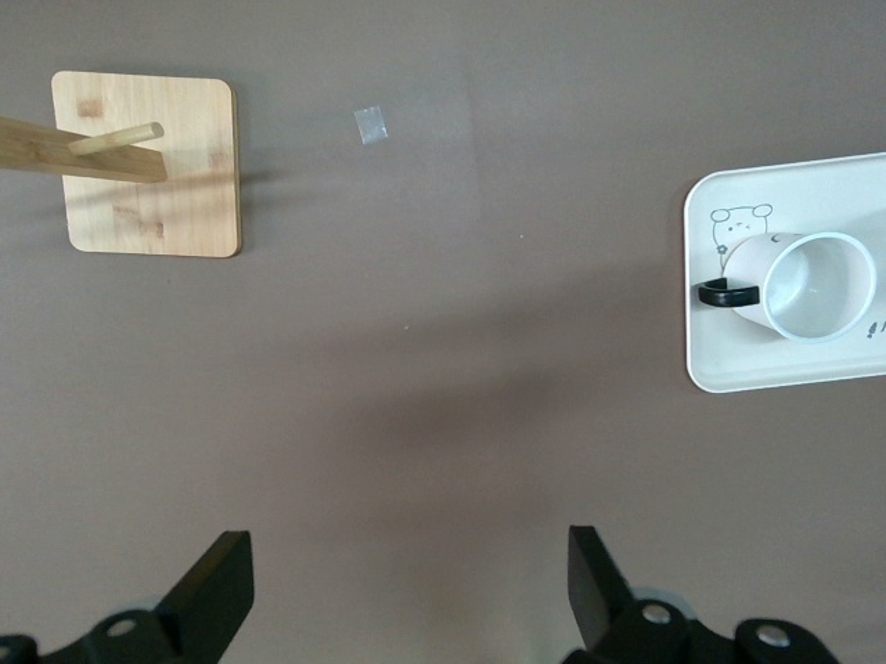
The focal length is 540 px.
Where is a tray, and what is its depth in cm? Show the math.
Pixel: (828, 194)
Edge pixels: (784, 165), (788, 385)
Size in pixels = √((788 - 784)² + (385 - 165)²) = 220 px
True size ≈ 22.0 cm
Distance from the camera = focal length · true size / size in pixels = 540 · 22.0 / 220 = 54.0 cm
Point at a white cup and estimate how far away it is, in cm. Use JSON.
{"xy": [807, 287], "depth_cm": 52.1}
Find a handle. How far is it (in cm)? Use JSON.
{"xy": [715, 291], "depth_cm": 47.2}
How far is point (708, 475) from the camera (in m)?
0.58
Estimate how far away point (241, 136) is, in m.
0.50
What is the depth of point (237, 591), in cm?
14.0
